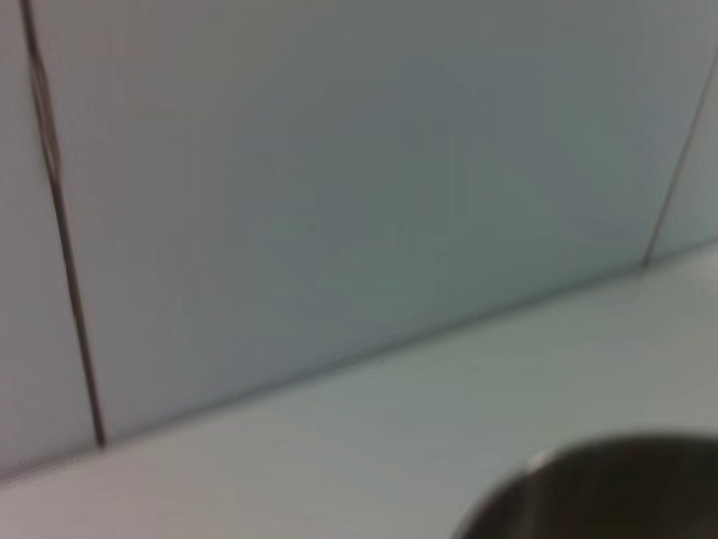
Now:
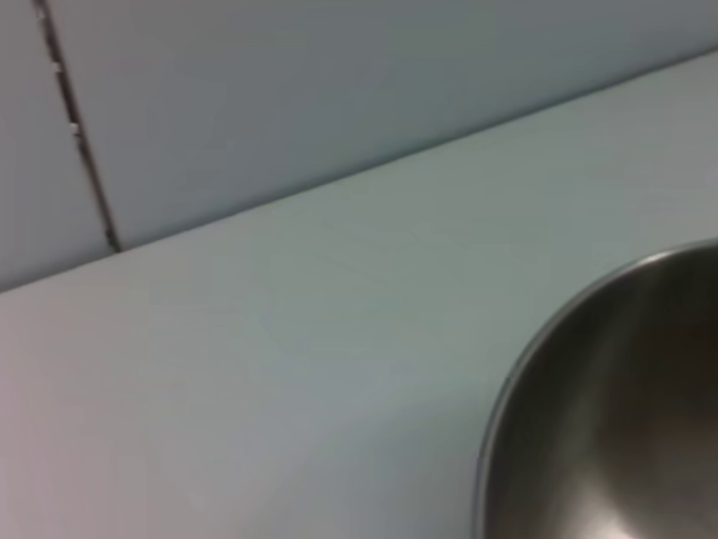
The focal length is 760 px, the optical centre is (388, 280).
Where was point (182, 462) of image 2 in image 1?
out of view
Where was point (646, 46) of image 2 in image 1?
[567, 271]
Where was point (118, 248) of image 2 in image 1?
[103, 440]
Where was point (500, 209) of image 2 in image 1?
[449, 407]
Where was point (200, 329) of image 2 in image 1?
[179, 519]
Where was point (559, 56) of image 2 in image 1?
[495, 279]
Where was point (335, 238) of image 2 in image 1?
[304, 433]
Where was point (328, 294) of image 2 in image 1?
[296, 485]
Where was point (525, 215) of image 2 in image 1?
[471, 413]
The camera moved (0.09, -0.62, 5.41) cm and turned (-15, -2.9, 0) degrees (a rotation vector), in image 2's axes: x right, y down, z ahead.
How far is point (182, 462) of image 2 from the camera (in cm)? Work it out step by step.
In image 1: out of view, so can't triangulate
Estimated depth ≈ 27.4 cm
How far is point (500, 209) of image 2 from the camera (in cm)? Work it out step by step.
In image 1: (449, 407)
Lens distortion: small
Corrected for the turn = (449, 407) rotated by (15, 2.9, 0) degrees = (487, 207)
Parallax in x = 487 − 500 = -13 px
Pixels from centre = 487 − 388 = 99 px
Depth = (focal length × move right − pixels from centre × move ahead) / parallax = (760 × 0.09 − 99 × 5.41) / (-13) = (68.4 − 535.59) / (-13) = -467.19 / (-13) = 35.9 cm
